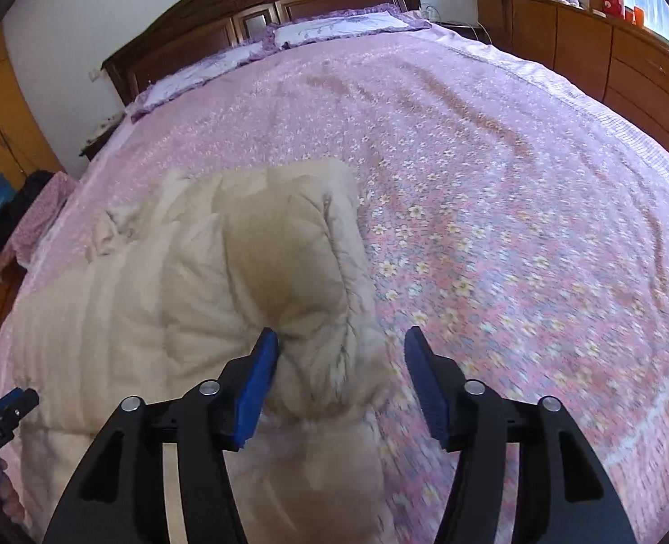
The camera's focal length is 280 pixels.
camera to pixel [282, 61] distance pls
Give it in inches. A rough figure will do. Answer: Approximately 28 in
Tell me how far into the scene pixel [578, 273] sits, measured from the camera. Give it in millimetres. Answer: Approximately 136 mm
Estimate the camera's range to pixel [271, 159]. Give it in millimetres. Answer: Approximately 298 mm
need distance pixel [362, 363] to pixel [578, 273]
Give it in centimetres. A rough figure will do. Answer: Approximately 16 cm
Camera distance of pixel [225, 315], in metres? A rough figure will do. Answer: Approximately 0.12 m
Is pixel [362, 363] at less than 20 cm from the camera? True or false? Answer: True
